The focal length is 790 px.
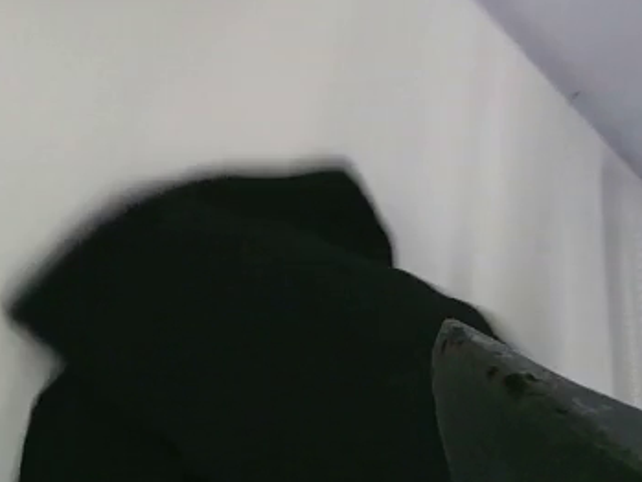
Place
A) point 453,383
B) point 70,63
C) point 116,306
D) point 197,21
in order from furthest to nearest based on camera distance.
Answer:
point 197,21 > point 70,63 > point 116,306 > point 453,383

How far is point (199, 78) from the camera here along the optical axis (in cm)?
44.5

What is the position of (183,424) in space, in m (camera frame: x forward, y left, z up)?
(0.335, 0.060, -0.078)

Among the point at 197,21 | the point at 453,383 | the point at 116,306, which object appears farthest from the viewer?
the point at 197,21

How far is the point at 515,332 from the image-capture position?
2.097 feet

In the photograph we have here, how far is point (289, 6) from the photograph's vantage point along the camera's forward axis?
1.712 feet

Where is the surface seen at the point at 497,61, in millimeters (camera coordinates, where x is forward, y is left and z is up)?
(720, -151, 157)

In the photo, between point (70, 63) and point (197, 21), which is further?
point (197, 21)

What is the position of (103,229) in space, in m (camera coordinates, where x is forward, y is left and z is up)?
(0.364, 0.103, 0.006)

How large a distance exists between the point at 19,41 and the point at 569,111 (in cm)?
58.8

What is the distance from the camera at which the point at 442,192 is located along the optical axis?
23.91 inches

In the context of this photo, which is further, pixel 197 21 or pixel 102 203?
pixel 197 21

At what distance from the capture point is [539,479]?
106 mm

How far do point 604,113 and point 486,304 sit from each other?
323 mm

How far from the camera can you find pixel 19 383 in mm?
324

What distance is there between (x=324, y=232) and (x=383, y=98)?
13.8cm

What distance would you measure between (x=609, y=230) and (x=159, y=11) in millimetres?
538

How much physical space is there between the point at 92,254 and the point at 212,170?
0.106 metres

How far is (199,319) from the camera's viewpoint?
1.161 feet

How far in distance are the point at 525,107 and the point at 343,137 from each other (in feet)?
0.887

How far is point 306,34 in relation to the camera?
528 millimetres

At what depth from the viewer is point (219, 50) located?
0.462 metres
